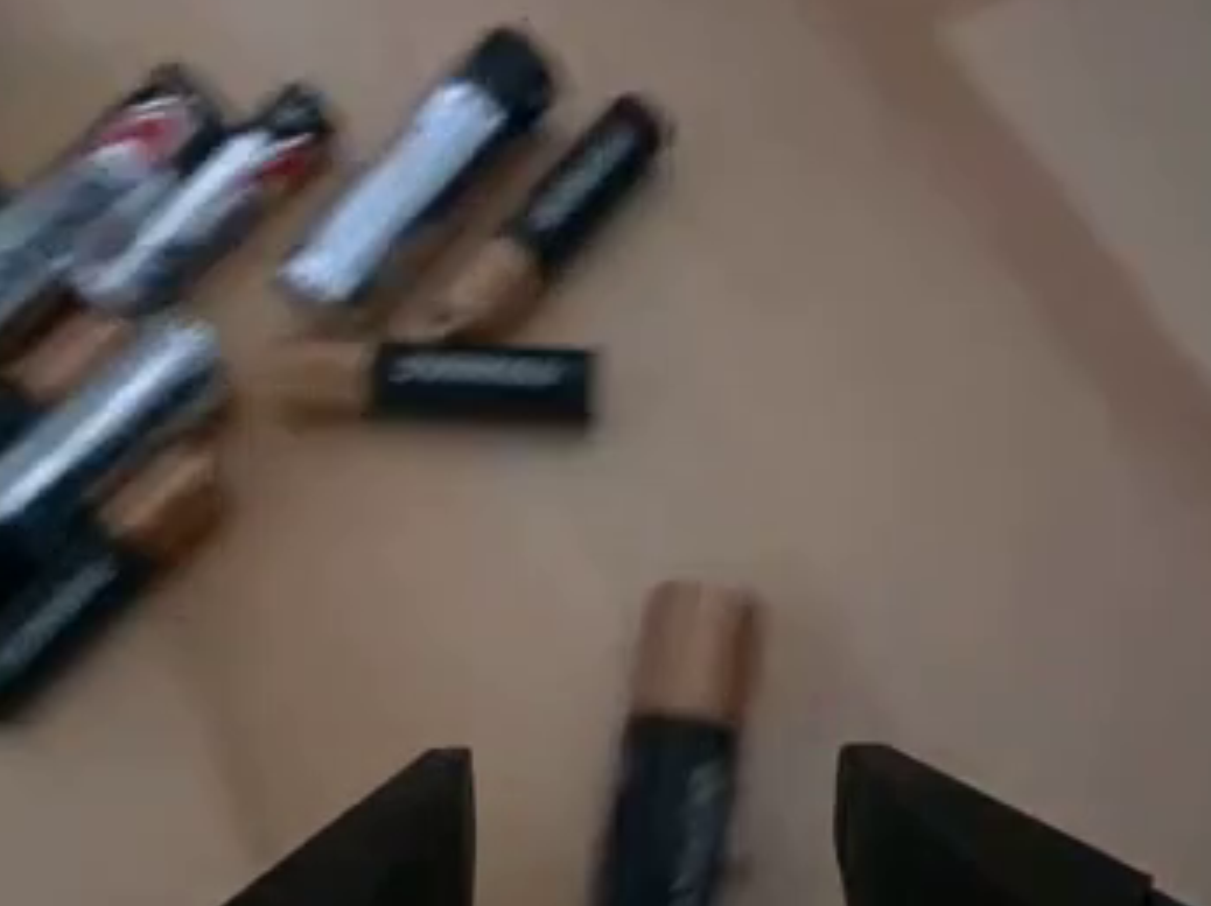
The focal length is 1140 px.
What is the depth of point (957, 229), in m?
0.160
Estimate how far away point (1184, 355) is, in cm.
15.2
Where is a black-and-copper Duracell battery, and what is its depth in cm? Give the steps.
Position in the image: (663, 855)
Endpoints: (618, 792), (731, 813)
Size in the image = sqrt((731 - 618)^2 + (813 - 792)^2) = 115 px
Real size ≈ 1.3 cm
Distance = focal length * real size / size in the image = 1140 * 1.3 / 115 = 12.9 cm
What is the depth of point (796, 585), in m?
0.145
